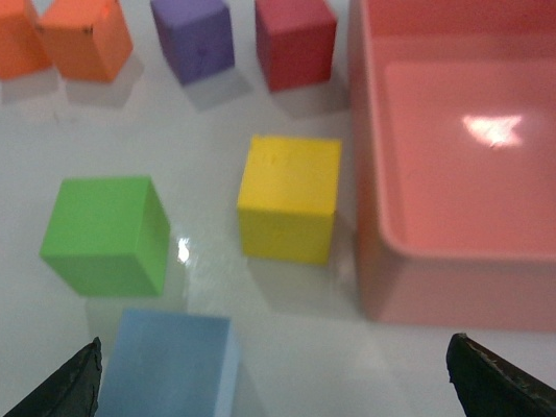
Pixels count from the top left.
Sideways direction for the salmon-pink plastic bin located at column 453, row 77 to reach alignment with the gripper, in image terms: left.
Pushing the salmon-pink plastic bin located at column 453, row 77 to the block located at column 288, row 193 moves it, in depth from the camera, closer
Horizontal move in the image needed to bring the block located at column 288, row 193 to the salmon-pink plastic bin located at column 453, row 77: right.
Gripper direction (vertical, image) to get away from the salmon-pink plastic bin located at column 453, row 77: down.
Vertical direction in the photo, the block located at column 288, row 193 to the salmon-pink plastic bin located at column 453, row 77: up.
